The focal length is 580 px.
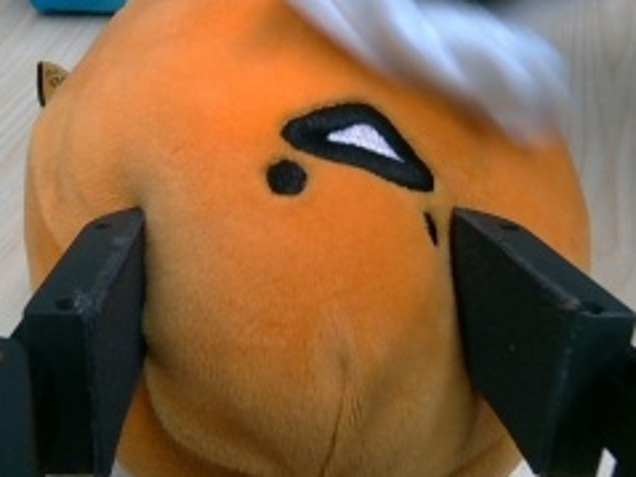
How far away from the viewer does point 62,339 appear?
0.063 m

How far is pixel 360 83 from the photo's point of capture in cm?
9.2

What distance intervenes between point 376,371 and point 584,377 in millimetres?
24

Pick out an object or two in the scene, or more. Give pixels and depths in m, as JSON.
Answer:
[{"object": "orange plush", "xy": [310, 294], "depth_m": 0.077}]

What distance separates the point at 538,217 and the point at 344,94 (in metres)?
0.039

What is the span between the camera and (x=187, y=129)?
0.083 metres

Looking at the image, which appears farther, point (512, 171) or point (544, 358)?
point (512, 171)

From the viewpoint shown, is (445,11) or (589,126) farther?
(589,126)

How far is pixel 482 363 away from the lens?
85mm

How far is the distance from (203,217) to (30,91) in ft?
0.683

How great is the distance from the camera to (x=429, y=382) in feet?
0.265

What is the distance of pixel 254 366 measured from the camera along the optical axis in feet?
0.243

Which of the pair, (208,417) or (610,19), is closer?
(208,417)

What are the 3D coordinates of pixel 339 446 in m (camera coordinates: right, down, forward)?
(0.002, 0.026, 0.075)

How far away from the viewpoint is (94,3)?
0.268 m

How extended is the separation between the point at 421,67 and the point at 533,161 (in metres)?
0.025

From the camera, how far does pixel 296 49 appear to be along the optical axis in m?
0.091

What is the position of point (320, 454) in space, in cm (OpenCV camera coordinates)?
(0.0, 2.7, 7.5)
